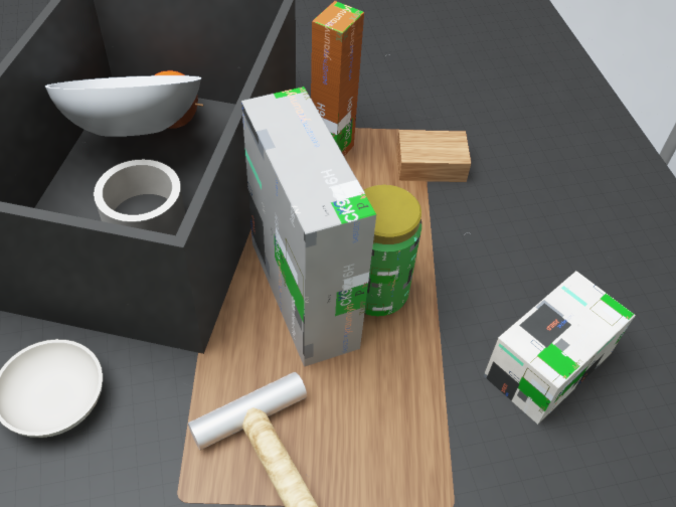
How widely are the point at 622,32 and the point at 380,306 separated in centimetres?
201.4

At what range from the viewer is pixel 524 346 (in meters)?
0.681

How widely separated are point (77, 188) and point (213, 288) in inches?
10.09

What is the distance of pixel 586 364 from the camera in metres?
0.690

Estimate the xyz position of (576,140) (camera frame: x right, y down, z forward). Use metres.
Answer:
(0.308, -0.146, 0.966)

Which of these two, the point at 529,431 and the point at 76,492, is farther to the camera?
the point at 529,431

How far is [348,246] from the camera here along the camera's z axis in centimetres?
61.4

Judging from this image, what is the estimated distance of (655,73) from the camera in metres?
2.281

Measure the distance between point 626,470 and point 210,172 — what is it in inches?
18.39

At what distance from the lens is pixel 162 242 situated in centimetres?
61.4

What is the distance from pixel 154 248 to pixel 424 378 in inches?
11.61

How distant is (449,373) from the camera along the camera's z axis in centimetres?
74.4

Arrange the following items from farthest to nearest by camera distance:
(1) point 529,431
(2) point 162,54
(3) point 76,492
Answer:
(2) point 162,54 → (1) point 529,431 → (3) point 76,492

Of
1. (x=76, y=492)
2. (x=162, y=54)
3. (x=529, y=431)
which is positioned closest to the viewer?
(x=76, y=492)

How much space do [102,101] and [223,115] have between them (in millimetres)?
239

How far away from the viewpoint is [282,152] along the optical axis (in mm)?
633

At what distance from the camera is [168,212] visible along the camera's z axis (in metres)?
0.800

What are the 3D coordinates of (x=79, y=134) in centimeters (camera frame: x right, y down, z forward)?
(-32.4, -14.9, 92.7)

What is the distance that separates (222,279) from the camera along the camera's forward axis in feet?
2.501

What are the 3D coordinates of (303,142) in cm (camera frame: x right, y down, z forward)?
(-3.0, -9.6, 64.2)

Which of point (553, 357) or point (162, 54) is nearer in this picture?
point (553, 357)

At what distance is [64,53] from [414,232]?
469mm
